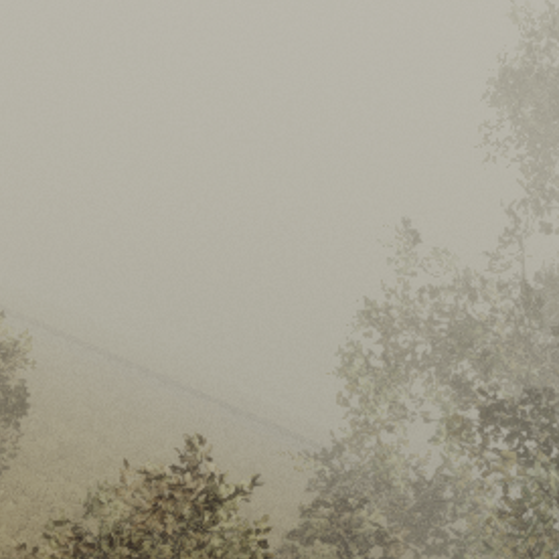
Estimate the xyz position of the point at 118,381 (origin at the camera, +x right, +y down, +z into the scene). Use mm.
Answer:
(-7600, 4970, 31161)

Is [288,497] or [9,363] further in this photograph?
[288,497]

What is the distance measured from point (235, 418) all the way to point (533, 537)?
95.7 feet

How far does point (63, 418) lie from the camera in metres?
20.2

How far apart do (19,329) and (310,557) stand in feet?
86.1

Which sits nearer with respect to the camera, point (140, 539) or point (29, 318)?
point (140, 539)

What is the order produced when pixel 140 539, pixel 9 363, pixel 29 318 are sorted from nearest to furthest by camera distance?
pixel 140 539 < pixel 9 363 < pixel 29 318

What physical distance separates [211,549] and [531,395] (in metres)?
5.54

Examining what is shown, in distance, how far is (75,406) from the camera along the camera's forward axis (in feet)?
72.0

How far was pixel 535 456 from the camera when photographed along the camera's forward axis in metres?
10.0

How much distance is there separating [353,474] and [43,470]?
7.35 metres

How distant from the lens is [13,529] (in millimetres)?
11437

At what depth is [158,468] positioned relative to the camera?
25.2 feet

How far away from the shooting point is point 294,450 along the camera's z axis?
34787 millimetres

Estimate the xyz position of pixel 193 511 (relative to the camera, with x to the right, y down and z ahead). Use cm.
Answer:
(-110, 304, 839)

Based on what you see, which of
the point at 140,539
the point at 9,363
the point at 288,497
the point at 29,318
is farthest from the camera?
the point at 29,318

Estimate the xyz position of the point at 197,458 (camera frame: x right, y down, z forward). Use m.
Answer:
(-1.02, 2.29, 8.20)

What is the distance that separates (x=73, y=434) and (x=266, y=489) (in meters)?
7.07

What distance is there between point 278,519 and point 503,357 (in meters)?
8.27

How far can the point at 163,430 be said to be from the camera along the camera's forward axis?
2468cm
